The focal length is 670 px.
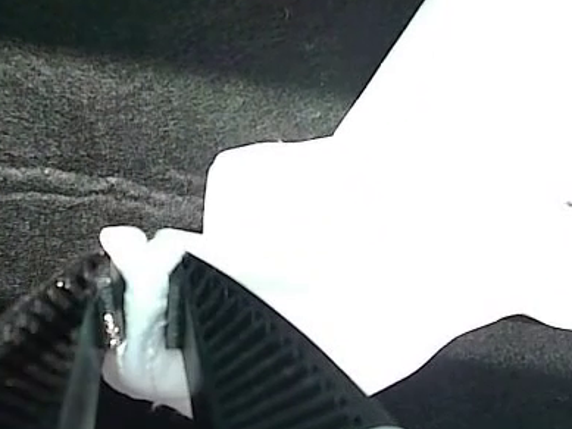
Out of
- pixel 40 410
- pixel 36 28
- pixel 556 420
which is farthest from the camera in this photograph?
pixel 556 420

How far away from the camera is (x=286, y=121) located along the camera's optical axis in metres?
0.185

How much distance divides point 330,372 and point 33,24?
117 millimetres

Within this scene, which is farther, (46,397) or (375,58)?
(375,58)

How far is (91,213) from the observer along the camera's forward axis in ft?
0.605

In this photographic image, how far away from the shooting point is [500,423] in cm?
24.1

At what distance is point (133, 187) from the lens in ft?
0.602

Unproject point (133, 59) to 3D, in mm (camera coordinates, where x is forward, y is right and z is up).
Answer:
(170, -40, 41)

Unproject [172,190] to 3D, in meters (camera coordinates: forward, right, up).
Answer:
(0.186, -0.032, 0.007)

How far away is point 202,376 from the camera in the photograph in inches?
3.95

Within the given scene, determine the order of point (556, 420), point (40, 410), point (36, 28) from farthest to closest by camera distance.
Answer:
point (556, 420)
point (36, 28)
point (40, 410)

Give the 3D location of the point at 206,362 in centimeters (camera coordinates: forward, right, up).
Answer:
(10.3, -1.2, -2.3)

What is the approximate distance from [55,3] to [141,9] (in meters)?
0.022

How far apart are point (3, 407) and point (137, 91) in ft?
0.342

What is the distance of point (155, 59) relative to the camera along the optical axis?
0.561 feet

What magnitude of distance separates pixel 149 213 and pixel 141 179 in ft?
0.035

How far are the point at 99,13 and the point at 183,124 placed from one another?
0.036 m

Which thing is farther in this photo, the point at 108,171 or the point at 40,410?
the point at 108,171

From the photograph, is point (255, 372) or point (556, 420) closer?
point (255, 372)

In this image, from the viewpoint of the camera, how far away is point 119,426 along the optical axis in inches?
8.44

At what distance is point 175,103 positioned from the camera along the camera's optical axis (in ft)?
0.580

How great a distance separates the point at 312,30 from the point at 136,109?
0.051 metres

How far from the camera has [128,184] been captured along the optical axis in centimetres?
18.3
